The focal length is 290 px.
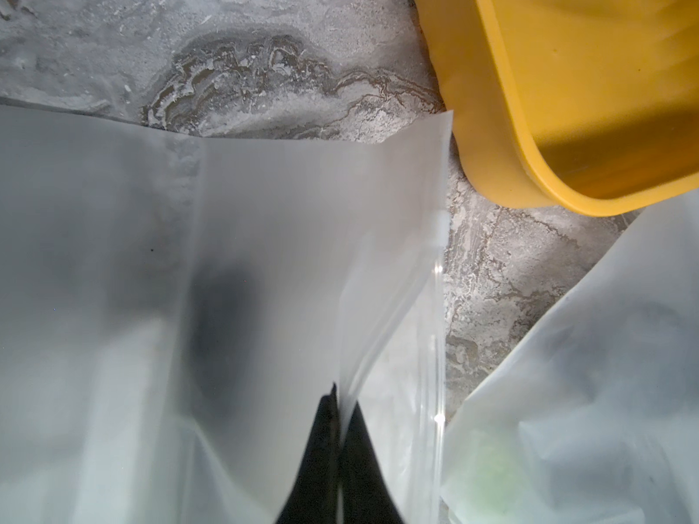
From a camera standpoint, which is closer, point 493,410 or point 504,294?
point 493,410

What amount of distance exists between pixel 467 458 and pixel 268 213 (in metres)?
0.168

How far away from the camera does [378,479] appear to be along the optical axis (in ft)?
0.217

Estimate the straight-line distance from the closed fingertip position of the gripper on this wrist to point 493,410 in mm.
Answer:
113

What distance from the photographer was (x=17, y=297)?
0.484 ft

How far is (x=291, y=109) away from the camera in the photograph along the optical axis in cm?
18.0

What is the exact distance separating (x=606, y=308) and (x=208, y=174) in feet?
0.866

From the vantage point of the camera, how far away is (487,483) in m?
0.158

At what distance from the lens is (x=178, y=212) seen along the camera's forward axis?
0.542 feet

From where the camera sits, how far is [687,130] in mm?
231

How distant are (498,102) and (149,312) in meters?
0.209

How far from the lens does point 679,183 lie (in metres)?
0.159

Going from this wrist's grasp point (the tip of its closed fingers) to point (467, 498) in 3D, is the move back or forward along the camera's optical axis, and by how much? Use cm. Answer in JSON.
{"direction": "forward", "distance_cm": 6.0}

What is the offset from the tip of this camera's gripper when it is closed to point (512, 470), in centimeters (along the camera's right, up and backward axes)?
(8.7, -5.5, -6.2)

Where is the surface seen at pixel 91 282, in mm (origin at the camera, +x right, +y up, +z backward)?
(-140, -10, -155)

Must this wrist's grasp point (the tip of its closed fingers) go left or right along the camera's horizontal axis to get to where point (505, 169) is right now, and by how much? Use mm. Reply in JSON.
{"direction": "right", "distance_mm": 87}

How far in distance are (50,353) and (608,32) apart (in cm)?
43.9

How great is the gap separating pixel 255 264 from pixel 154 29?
14.1 centimetres

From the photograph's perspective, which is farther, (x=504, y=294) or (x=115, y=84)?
(x=504, y=294)

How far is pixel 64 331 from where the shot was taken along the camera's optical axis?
0.500 ft

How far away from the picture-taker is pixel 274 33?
17.8 cm

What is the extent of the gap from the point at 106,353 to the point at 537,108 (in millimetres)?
321

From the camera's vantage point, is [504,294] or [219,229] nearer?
[219,229]

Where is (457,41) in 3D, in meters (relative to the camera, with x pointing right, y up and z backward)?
(0.060, 0.115, -0.159)

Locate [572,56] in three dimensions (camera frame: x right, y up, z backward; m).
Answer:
(0.176, 0.152, -0.229)
